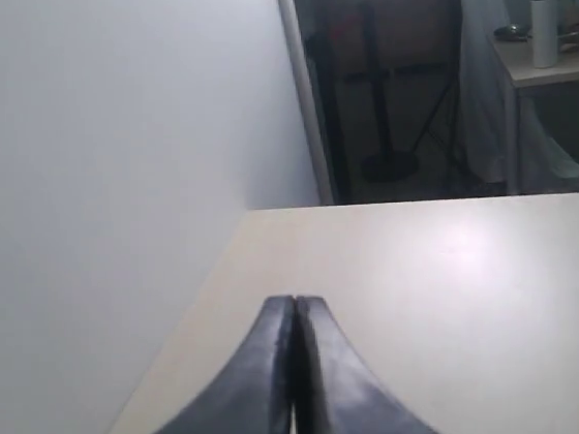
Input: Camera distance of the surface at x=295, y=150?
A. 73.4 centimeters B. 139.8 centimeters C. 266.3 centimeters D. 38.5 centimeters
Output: B. 139.8 centimeters
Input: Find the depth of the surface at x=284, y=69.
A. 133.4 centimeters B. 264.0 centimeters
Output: A. 133.4 centimeters
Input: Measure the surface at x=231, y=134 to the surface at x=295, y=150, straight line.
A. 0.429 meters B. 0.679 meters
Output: A. 0.429 meters
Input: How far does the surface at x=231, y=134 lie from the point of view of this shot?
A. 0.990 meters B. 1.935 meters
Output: A. 0.990 meters
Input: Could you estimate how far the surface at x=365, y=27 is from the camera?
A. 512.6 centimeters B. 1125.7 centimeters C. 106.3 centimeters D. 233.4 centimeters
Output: D. 233.4 centimeters
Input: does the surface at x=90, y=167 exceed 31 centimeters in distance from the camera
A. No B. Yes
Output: B. Yes
